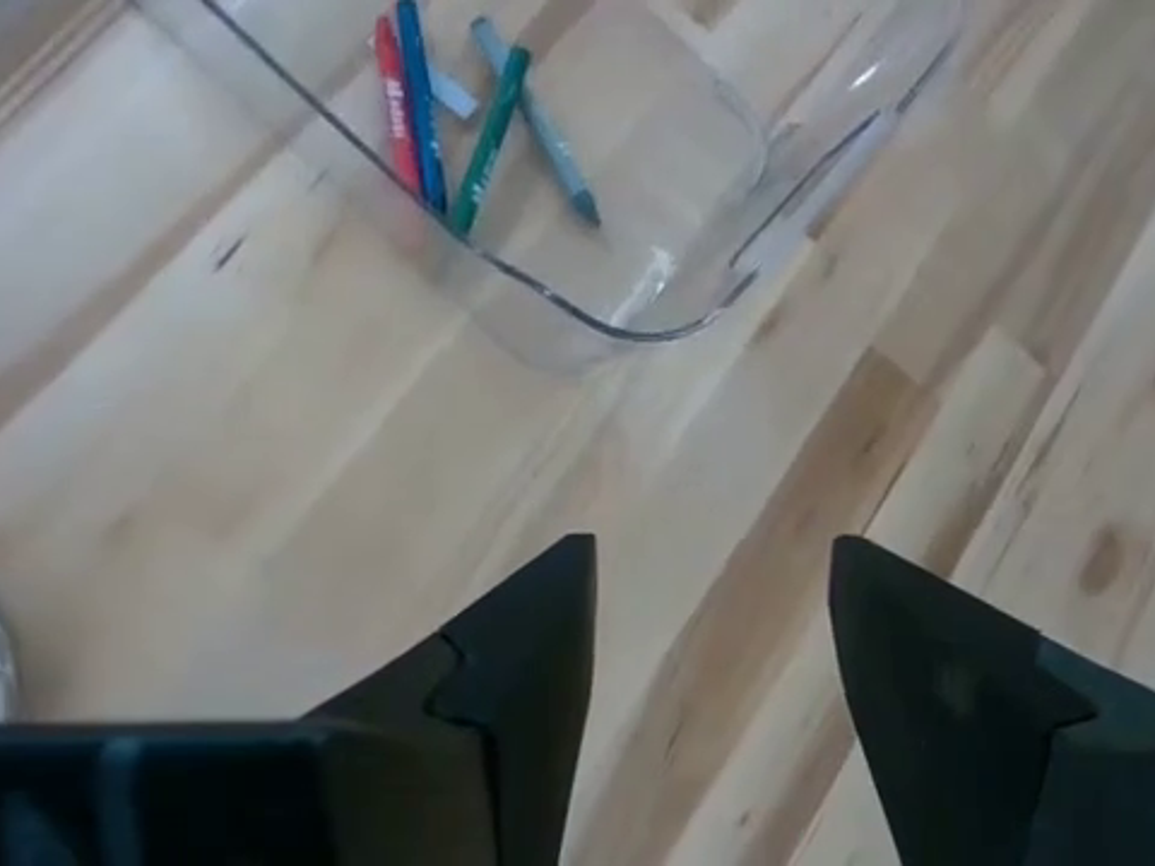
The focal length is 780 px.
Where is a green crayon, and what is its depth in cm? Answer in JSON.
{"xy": [508, 95], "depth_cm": 29.4}
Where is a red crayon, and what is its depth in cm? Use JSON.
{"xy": [391, 63], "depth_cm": 28.4}
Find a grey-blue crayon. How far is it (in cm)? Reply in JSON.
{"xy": [492, 46], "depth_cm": 29.8}
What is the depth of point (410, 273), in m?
0.283
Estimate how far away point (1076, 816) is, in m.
0.056
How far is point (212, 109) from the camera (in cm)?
27.0
